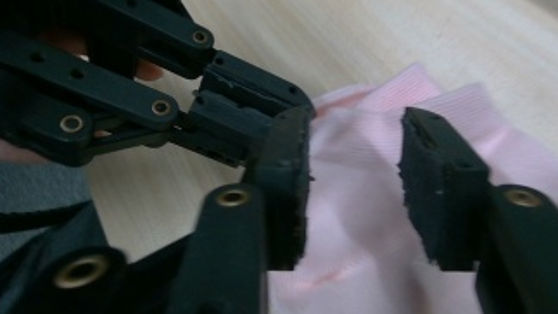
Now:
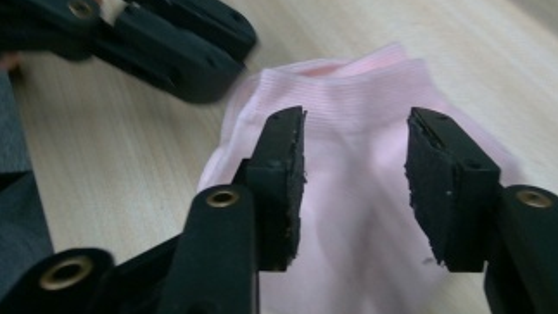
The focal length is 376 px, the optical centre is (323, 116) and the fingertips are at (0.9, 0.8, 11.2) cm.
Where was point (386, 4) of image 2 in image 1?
[407, 18]
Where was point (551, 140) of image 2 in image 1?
out of view
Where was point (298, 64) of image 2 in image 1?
[330, 94]
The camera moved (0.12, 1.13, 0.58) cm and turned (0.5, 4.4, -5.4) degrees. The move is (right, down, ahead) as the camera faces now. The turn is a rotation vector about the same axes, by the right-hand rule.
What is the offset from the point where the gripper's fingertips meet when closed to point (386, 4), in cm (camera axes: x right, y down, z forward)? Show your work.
Same point in image 1: (407, 18)
Lens distortion: small
Corrected for the turn = (407, 18) rotated by (-0.5, -4.4, 5.4) degrees = (386, 30)
Parallax in y = 30 - 4 = 26 px
Pixels from centre = 30 - 116 = -86 px
Depth = (focal length * move down - pixels from centre * move ahead) / parallax = (376 * 1.13 - (-86) * 0.58) / 26 = (424.88 - (-49.88)) / 26 = 474.76 / 26 = 18.3 cm
Right of the camera = (x - centre x) * depth / focal length = (386 - 323) * 18.3 / 376 = 3.1 cm
Down from the camera = (y - centre y) * depth / focal length = (4 - 116) * 18.3 / 376 = -5.5 cm
Offset = (right, down, depth) - fingertips = (3.1, -5.5, 18.3) - (0.9, 0.8, 11.2) = (2.2, -6.3, 7.1) cm
Would closing now pinch that exact spot? no
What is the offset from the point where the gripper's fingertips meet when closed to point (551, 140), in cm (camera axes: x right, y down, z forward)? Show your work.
Same point in image 1: out of view, so can't triangulate
Depth ≈ 13.9 cm
Right of the camera = (x - centre x) * depth / focal length = (551 - 323) * 13.9 / 376 = 8.4 cm
Down from the camera = (y - centre y) * depth / focal length = (140 - 116) * 13.9 / 376 = 0.9 cm
Offset = (right, down, depth) - fingertips = (8.4, 0.9, 13.9) - (0.9, 0.8, 11.2) = (7.5, 0.1, 2.7) cm
Would closing now pinch that exact spot? no
